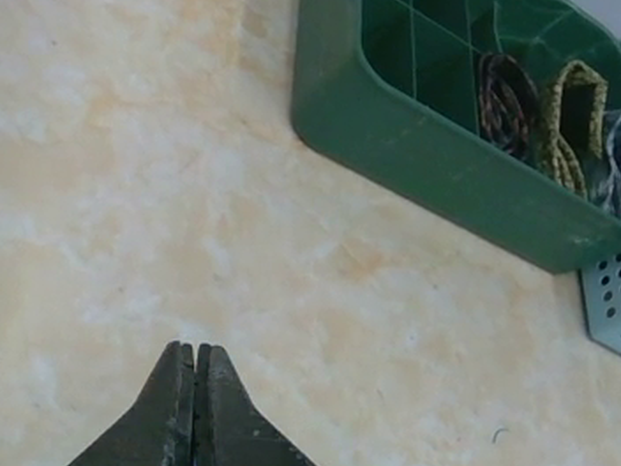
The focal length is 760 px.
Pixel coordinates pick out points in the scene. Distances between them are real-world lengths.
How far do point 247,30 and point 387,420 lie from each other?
29.2 centimetres

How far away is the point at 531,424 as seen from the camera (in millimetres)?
562

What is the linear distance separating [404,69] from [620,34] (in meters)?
0.31

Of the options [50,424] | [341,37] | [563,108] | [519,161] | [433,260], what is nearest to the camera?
[50,424]

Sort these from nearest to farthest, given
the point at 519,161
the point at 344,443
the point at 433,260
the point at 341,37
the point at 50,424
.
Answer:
the point at 50,424
the point at 344,443
the point at 341,37
the point at 519,161
the point at 433,260

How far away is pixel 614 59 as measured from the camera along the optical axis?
0.73m

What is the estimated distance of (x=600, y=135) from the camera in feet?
2.01

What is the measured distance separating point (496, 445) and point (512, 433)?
0.02 m

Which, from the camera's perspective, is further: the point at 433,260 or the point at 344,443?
the point at 433,260

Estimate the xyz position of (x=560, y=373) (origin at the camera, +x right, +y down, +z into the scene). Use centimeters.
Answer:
(18.6, 10.7, 60.8)

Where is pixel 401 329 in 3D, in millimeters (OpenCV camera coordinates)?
(58, 64, 520)

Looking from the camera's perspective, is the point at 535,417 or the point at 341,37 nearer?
the point at 341,37

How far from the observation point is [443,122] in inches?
19.85

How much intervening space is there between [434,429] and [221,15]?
32.0cm

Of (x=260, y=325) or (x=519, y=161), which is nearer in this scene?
(x=260, y=325)

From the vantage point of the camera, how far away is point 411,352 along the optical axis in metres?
0.52

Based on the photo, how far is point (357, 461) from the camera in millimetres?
446

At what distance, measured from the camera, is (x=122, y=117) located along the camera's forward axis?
1.478 feet

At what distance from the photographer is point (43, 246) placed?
14.91 inches

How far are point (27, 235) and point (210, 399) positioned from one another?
11.64 inches

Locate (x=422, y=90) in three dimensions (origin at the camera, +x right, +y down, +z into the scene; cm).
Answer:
(8.3, -10.8, 61.0)

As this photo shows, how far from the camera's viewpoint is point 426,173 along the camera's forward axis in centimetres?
55.5

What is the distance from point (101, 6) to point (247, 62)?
0.367 feet
